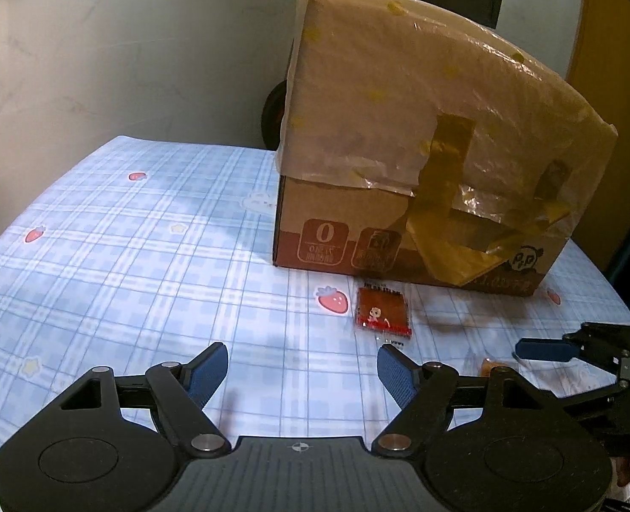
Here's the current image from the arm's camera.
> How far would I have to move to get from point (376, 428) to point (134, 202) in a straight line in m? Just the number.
0.343
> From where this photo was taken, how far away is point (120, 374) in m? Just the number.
0.170
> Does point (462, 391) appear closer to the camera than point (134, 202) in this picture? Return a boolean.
true
